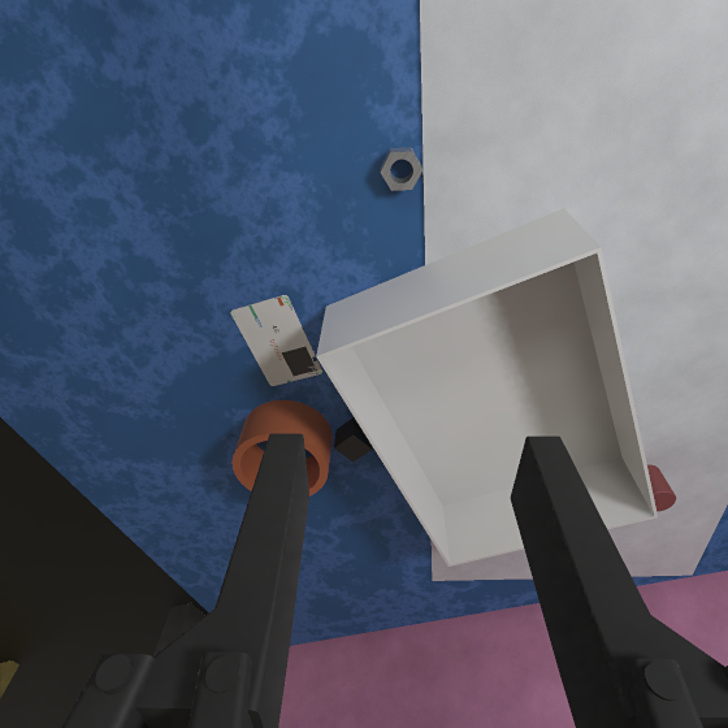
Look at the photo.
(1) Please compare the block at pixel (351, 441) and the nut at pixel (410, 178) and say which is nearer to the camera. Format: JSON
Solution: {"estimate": "nut"}
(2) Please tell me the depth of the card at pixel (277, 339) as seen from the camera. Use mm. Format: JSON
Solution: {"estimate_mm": 442}
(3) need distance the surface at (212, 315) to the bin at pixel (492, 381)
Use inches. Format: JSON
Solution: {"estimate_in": 10.2}
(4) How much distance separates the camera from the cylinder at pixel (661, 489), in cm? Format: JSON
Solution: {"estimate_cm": 48.6}
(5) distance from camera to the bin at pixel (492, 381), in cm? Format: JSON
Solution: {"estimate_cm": 45.5}
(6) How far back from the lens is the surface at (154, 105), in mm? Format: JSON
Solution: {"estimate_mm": 337}
